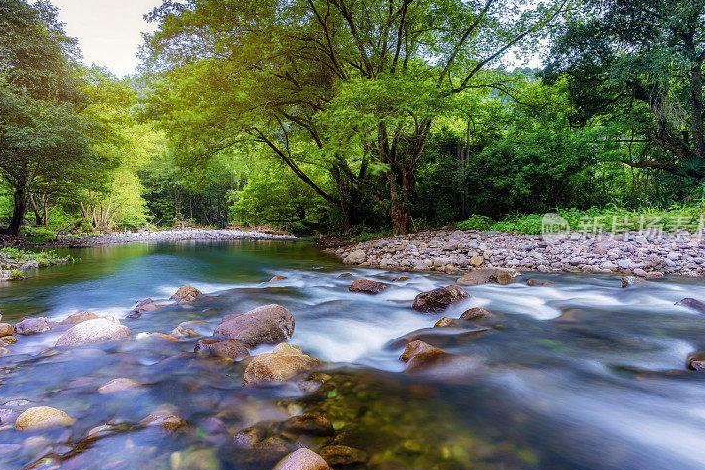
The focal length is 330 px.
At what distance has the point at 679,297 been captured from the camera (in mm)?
4712

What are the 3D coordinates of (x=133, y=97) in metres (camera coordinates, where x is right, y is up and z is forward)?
(-10.44, 6.59, 16.18)

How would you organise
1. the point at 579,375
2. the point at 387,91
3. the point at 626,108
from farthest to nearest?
the point at 626,108 → the point at 387,91 → the point at 579,375

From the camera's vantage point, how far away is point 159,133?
77.8ft

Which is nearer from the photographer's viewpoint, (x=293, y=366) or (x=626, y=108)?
(x=293, y=366)

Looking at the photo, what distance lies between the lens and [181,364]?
2.80 metres

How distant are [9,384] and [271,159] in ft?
49.0

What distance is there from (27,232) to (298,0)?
15520mm

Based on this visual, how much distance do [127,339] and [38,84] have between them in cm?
1733

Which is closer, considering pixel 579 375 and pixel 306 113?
pixel 579 375

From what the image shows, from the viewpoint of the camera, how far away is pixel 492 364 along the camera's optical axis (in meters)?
2.81

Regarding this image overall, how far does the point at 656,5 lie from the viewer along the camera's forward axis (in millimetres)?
10212

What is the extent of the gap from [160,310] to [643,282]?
7.83 meters

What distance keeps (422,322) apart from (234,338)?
2.16m

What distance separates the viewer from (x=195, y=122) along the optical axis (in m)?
10.8

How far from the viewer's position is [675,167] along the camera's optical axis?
11.2m

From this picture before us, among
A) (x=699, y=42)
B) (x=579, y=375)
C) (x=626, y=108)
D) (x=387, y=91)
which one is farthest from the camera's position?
(x=626, y=108)

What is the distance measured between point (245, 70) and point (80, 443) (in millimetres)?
11648

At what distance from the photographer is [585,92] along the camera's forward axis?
1255cm

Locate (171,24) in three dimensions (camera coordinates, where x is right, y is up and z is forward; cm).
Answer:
(-549, 644, 1021)

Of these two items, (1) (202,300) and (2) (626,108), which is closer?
(1) (202,300)

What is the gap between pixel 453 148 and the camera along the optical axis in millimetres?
14325

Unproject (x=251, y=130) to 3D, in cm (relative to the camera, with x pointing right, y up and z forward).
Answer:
(-399, 418, 1336)
